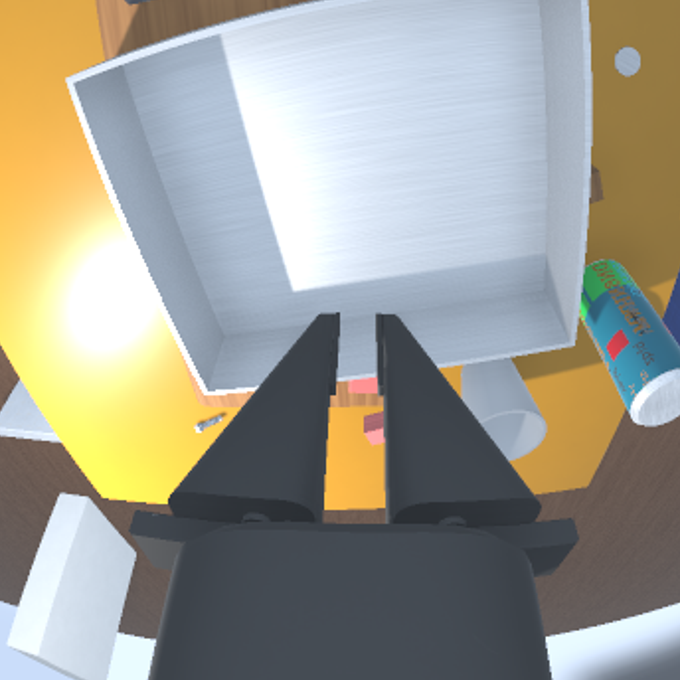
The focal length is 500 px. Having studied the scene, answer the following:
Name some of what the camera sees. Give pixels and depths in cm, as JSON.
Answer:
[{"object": "bin", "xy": [358, 172], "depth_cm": 31.2}, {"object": "cup", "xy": [503, 396], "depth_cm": 36.8}, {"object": "coin", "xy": [627, 62], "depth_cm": 24.9}, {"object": "can", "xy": [635, 346], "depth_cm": 28.3}]

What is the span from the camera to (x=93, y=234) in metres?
0.350

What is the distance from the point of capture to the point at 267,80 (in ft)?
0.892

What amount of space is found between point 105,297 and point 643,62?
45.3 centimetres

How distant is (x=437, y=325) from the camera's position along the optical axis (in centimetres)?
36.7

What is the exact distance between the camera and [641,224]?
1.085 feet

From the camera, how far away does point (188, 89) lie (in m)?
0.275

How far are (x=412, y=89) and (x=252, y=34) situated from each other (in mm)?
104

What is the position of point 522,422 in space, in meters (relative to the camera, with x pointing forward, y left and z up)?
(0.403, -0.156, -0.073)

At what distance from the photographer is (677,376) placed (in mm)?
254

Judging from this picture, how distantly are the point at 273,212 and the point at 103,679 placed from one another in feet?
8.414

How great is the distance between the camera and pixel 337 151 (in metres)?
0.303

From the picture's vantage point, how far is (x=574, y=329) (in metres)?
0.315

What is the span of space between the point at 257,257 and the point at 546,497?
6.462 feet

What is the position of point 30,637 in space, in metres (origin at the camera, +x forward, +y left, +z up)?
(1.494, 1.242, -1.239)
